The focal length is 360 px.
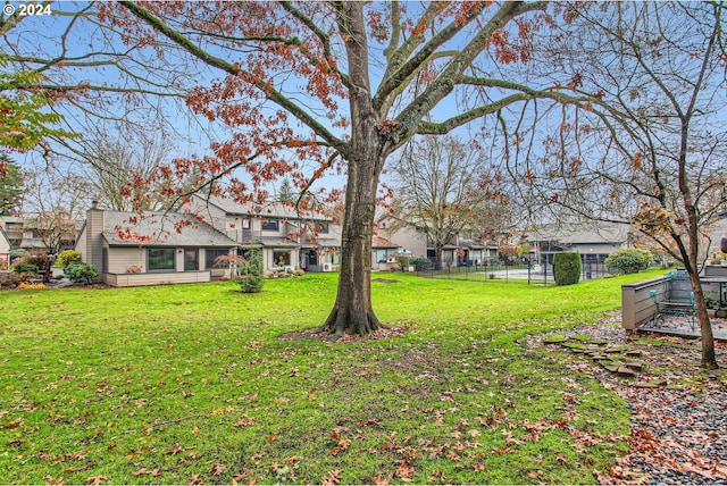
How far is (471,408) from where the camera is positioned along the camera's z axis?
4270 mm

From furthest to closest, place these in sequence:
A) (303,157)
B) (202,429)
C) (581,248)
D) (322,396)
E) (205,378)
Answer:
(581,248) → (303,157) → (205,378) → (322,396) → (202,429)

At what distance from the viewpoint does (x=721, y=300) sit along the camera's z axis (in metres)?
9.16

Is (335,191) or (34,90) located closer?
(34,90)

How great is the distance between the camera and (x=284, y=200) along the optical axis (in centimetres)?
1009

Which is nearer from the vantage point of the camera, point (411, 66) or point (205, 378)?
point (205, 378)

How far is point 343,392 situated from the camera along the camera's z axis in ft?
16.2

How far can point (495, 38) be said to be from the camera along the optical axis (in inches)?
288

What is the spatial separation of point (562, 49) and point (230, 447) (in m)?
8.82

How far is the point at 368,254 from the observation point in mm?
8469

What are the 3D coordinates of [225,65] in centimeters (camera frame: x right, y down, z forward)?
(-282, -363, 736)

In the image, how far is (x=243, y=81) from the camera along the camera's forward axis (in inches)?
281

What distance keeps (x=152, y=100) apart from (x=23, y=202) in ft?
95.8

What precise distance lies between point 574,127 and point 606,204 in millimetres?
2999

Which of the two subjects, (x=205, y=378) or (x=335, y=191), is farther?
(x=335, y=191)

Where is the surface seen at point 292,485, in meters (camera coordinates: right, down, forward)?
(-0.59, 2.00, 2.98)

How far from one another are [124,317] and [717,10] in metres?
15.6

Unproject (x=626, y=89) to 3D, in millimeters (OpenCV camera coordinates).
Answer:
(4899, -2867, 6719)

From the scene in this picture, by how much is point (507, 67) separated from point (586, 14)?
250cm

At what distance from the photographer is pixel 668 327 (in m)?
7.89

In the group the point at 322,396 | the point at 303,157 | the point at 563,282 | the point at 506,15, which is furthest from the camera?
the point at 563,282

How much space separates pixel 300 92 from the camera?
7.92 meters

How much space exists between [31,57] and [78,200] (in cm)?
2624
